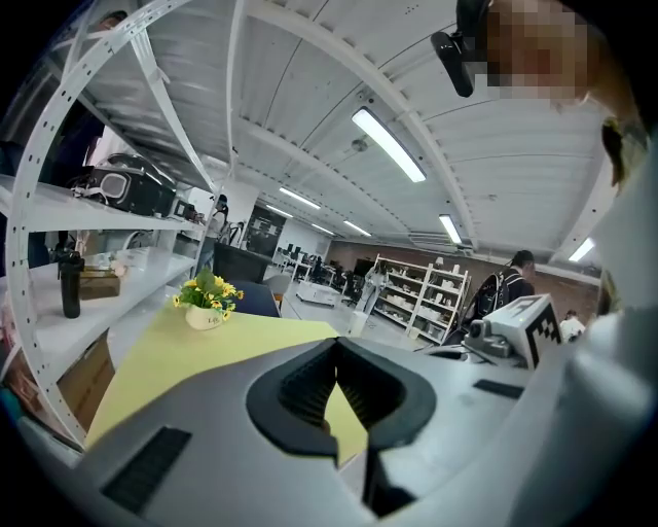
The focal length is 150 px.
The distance between the lens and the surface at <394, 124> is 4.6 feet.
The distance between the lens and the white flower vase at pixel <208, 320> is 1.4 feet.
The distance between the lens and the surface at <249, 171> is 12.7 feet.
The distance between the lens and the surface at <366, 216> is 14.9 feet.
The distance between the lens and the surface at <422, 187> is 7.9 feet.
The distance between the lens and the surface at <352, 134> is 6.1 feet.
From the look of it, the surface at <352, 284> is 15.7 feet from the camera.
